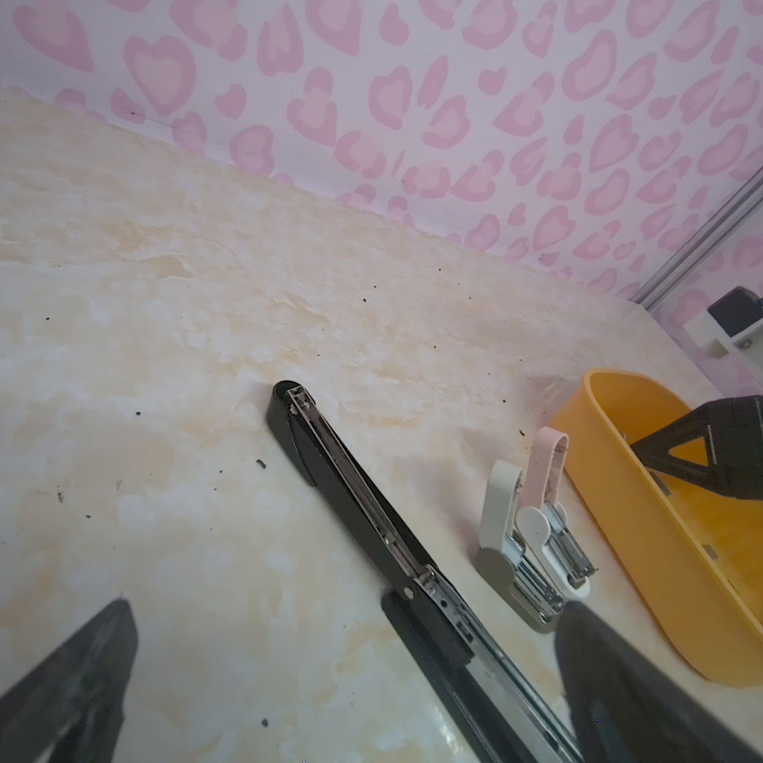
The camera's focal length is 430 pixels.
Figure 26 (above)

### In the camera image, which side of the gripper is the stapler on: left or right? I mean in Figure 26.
right

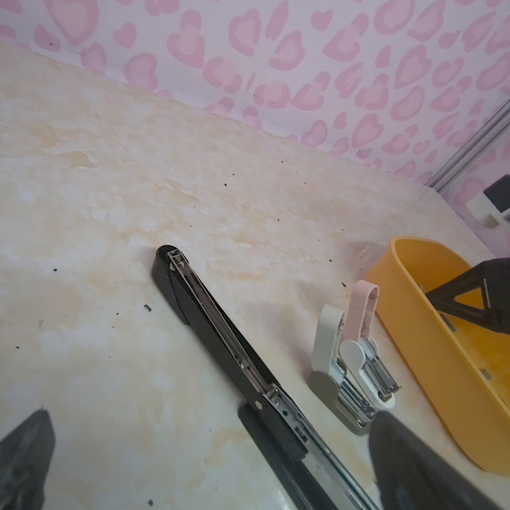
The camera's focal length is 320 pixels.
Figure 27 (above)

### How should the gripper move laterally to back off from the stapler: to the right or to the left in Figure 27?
left

